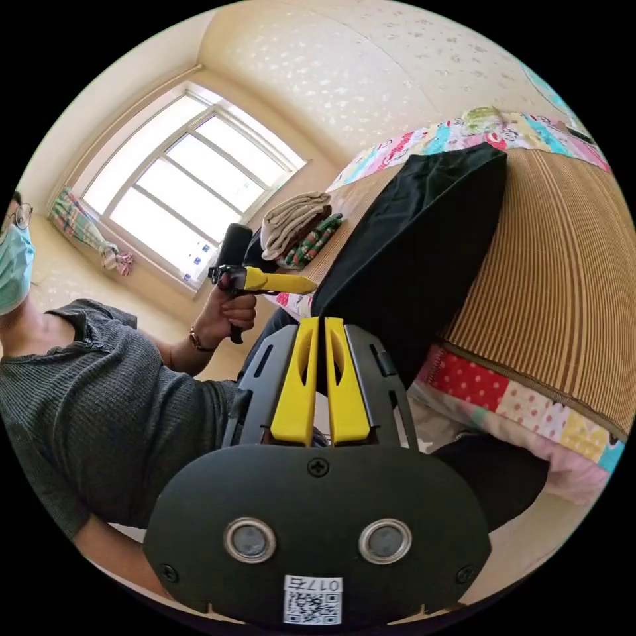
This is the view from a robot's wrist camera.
Checking: how far is pixel (208, 232) from my camera right now?
=> 137.4 centimeters
So how far away from us is pixel (181, 205) in this picture?
=> 118.4 centimeters
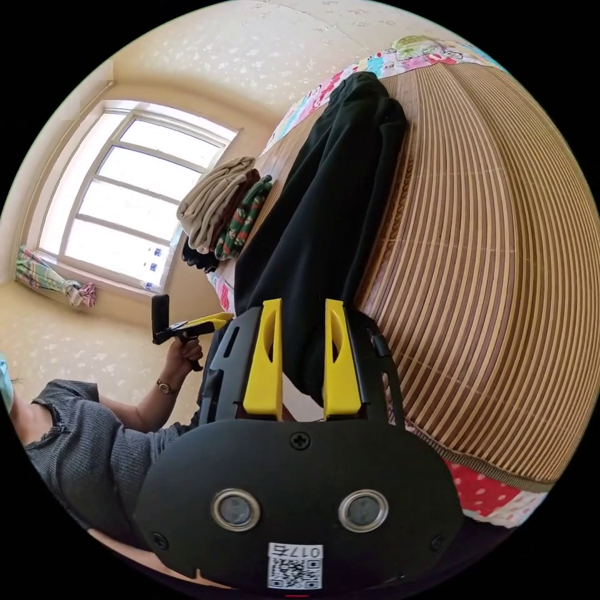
Checking: how far is pixel (243, 389) from my camera right now?
=> 6.5 centimeters
So how far away from us is pixel (170, 176) in this picture?
=> 104.2 centimeters
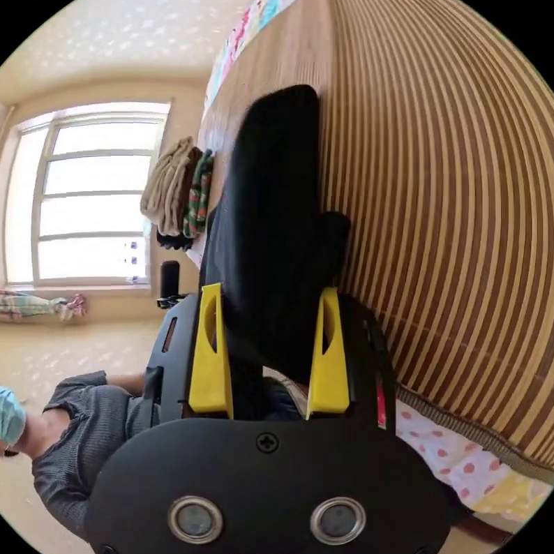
Checking: how far is pixel (130, 402) from my camera right now?
=> 30.9 centimeters
So how far away from us is pixel (398, 257) in this picture?
=> 10.5 centimeters
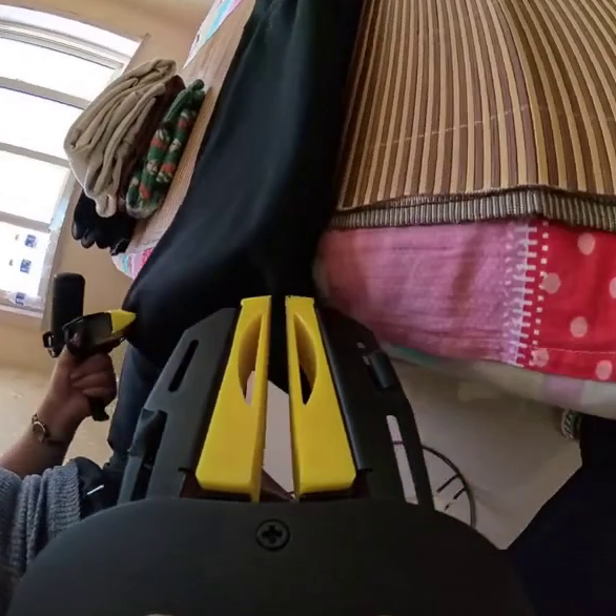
Checking: how far is pixel (388, 232) from my camera right now?
=> 13.5 centimeters
So how far away from us is pixel (397, 170) in this picture?
=> 13.2 centimeters
